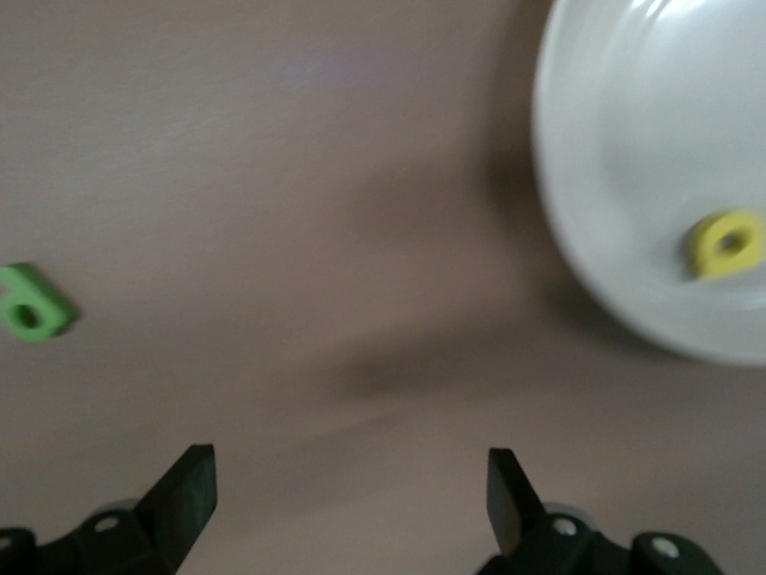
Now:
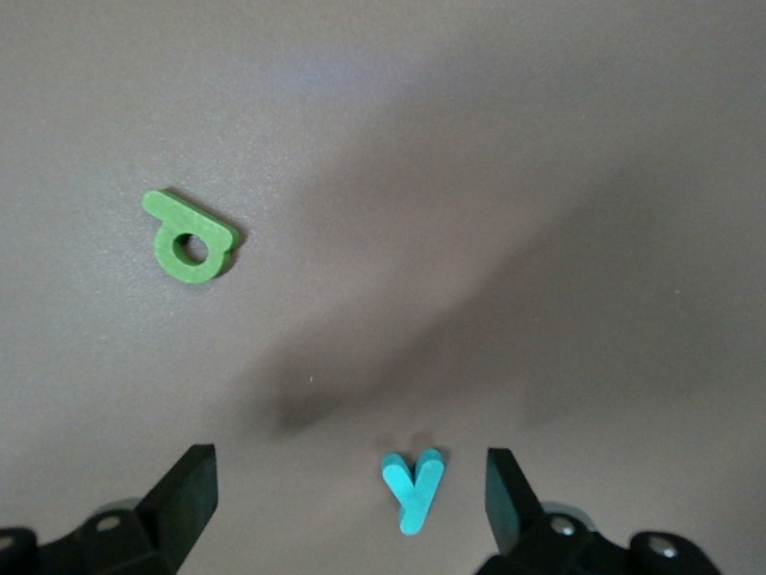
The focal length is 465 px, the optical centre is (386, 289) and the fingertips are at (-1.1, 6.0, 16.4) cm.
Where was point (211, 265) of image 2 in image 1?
[41, 332]
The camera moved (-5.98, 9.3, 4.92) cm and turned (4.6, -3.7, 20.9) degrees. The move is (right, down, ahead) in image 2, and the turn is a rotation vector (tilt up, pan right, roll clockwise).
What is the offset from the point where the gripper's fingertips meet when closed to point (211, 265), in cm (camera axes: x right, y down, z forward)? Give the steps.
Match in image 1: (41, 332)
Lens distortion: small
Corrected for the turn = (41, 332) rotated by (-4.6, 3.7, -20.9) degrees = (122, 480)
Parallax in y = 480 - 265 = 215 px
Pixels from centre = 480 - 289 = 191 px
Depth = (focal length * move down - pixels from centre * move ahead) / parallax = (465 * 9.3 - 191 * 4.92) / 215 = (4324.5 - 939.72) / 215 = 3384.78 / 215 = 15.7 cm
Right of the camera = (x - centre x) * depth / focal length = (211 - 386) * 15.7 / 465 = -5.9 cm
Down from the camera = (y - centre y) * depth / focal length = (265 - 289) * 15.7 / 465 = -0.8 cm
From the fingertips = (right, down, depth) - fingertips = (-5.9, -0.8, 15.7) - (-1.1, 6.0, 16.4) = (-4.8, -6.8, -0.7) cm
If I closed now, would that point be between the fingertips? no
